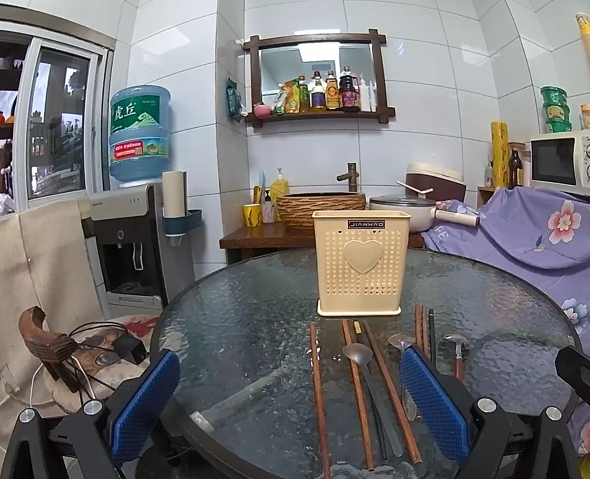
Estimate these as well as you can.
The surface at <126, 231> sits 87.7 cm from the camera.
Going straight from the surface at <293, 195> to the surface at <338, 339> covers 104.6 cm.
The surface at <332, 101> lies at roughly 125.7 cm from the camera.
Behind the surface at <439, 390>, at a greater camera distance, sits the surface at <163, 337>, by 29.1 cm.
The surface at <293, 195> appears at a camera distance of 133.3 cm.
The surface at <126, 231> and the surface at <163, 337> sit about 68.7 cm from each other.
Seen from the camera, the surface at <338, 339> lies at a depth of 35.0 cm.
